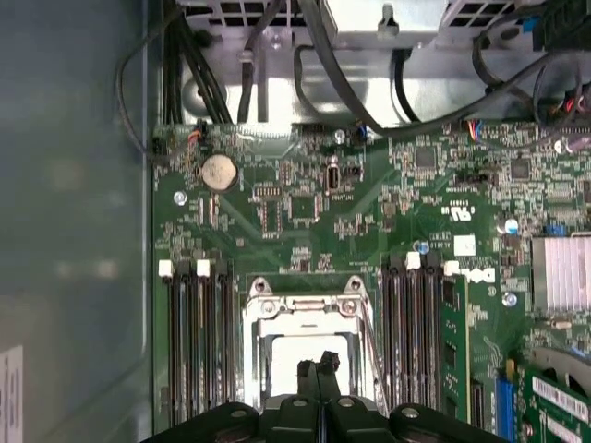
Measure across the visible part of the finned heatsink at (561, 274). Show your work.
Real size ≈ 4.2 cm
Edge pixels: (561, 238), (561, 311)
Apparent size = 311 - 238 = 73 px
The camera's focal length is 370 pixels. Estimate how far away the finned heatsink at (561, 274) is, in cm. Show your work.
Depth = focal length · real size / apparent size = 370 · 4.2 / 73 = 21.3 cm
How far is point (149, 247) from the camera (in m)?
0.213
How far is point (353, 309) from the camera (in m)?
0.212
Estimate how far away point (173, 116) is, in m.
0.232
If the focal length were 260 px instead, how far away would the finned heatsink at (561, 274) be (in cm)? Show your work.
Depth = focal length · real size / apparent size = 260 · 4.2 / 73 = 15.0 cm
